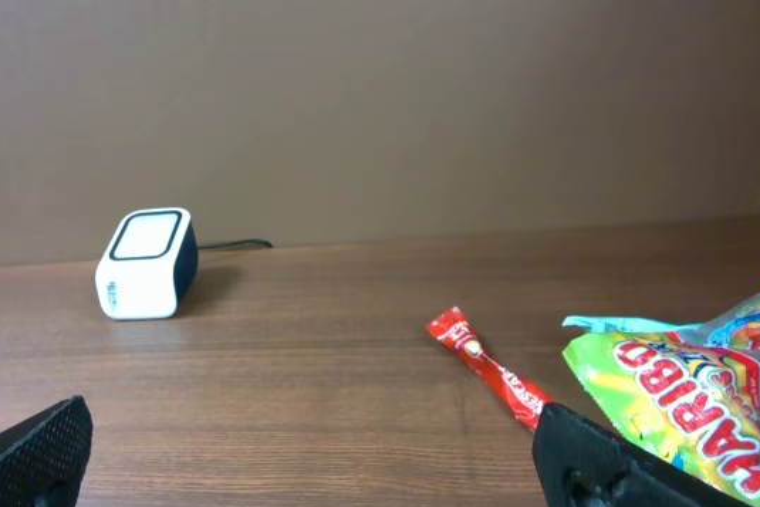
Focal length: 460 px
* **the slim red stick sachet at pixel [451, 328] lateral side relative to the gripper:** Right
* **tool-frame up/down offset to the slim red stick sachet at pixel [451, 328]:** Down: 0.156 m
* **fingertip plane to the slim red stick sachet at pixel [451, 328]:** 0.269 m
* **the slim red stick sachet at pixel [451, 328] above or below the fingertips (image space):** Above
